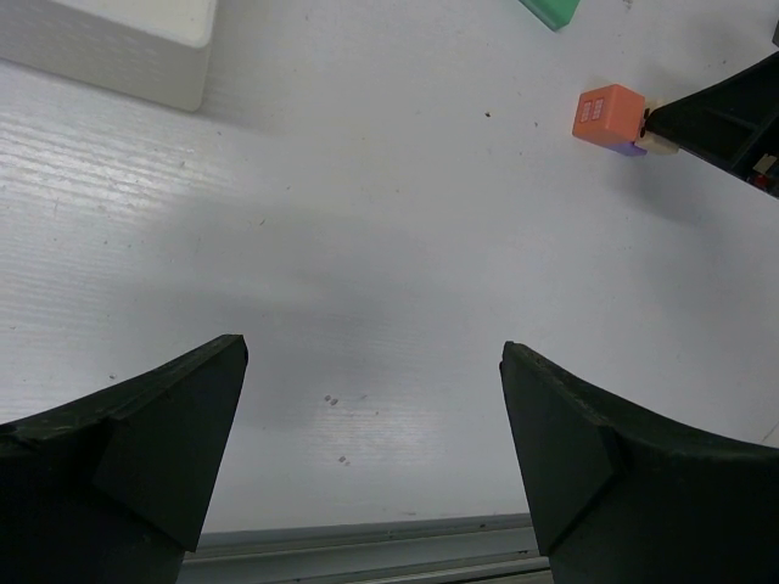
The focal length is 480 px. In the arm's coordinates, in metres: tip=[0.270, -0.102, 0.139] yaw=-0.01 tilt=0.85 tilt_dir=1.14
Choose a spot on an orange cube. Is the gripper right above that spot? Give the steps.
Orange cube: pixel (610, 114)
Spot straight below the gripper: (282, 298)
Gap right in the image ≈ 0.203 m
Gap up in the image ≈ 0.113 m
Image right, in the arm's axes = (cos(yaw), sin(yaw)) = (cos(-0.01), sin(-0.01)) = (1.000, -0.010)
Image up, in the arm's axes = (-sin(yaw), cos(yaw)) = (0.010, 1.000)
Move = gap right * image right + gap up * image up = 0.203 * (1.000, -0.010) + 0.113 * (0.010, 1.000) = (0.204, 0.111) m
Target = tip + move = (0.270, -0.102) + (0.204, 0.111) = (0.474, 0.009) m
Length of the move = sqrt(0.204^2 + 0.111^2) = 0.232 m
Lined up (within 0.02 m)? 0.232 >= 0.02, so no
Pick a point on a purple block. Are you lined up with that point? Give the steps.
Purple block: pixel (626, 149)
Spot straight below the gripper: (282, 298)
Gap right in the image ≈ 0.241 m
Gap up in the image ≈ 0.098 m
Image right, in the arm's axes = (cos(yaw), sin(yaw)) = (cos(-0.01), sin(-0.01)) = (1.000, -0.010)
Image up, in the arm's axes = (-sin(yaw), cos(yaw)) = (0.010, 1.000)
Move = gap right * image right + gap up * image up = 0.241 * (1.000, -0.010) + 0.098 * (0.010, 1.000) = (0.242, 0.096) m
Target = tip + move = (0.270, -0.102) + (0.242, 0.096) = (0.512, -0.006) m
Length of the move = sqrt(0.242^2 + 0.096^2) = 0.260 m
Lined up (within 0.02 m)? 0.260 >= 0.02, so no
